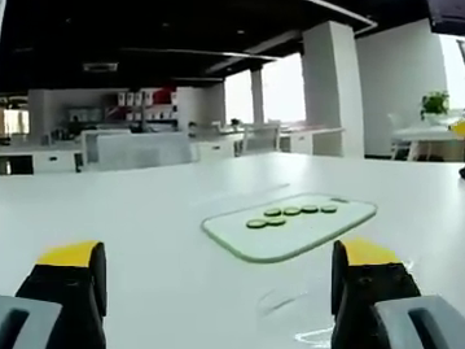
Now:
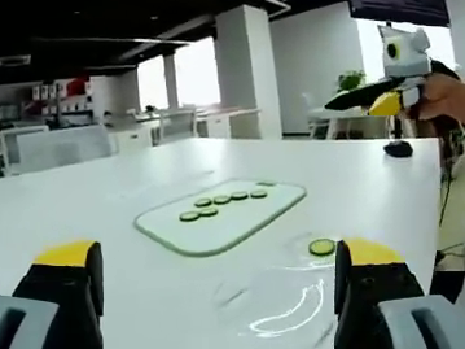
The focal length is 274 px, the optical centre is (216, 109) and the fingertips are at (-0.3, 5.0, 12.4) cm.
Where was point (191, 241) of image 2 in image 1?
[254, 248]
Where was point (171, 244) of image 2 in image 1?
[234, 249]
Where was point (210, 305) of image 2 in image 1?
[255, 311]
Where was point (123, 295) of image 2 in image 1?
[175, 294]
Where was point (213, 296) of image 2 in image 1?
[258, 302]
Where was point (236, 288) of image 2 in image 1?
[284, 297]
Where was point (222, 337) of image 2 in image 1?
[262, 344]
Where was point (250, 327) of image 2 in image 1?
[296, 337]
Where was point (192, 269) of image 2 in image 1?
[249, 274]
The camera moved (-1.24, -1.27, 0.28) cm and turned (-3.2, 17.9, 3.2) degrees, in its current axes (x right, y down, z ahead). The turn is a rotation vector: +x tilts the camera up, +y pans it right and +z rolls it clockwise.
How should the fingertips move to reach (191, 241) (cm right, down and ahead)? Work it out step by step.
Match in image 1: (254, 248)
Lens distortion: too large to triangulate
Estimated depth: about 34.4 cm
Right of the camera: about -3.5 cm
Down from the camera: about 18.1 cm
Offset = (right, down, depth) - fingertips = (-3.5, 18.1, 34.4) - (-0.3, 5.0, 12.4) = (-3.2, 13.1, 22.0) cm
Between the fingers? no
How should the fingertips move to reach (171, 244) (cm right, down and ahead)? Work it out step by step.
Match in image 1: (234, 249)
Lens distortion: too large to triangulate
Estimated depth: about 34.0 cm
Right of the camera: about -6.2 cm
Down from the camera: about 18.4 cm
Offset = (right, down, depth) - fingertips = (-6.2, 18.4, 34.0) - (-0.3, 5.0, 12.4) = (-5.9, 13.4, 21.6) cm
Between the fingers? no
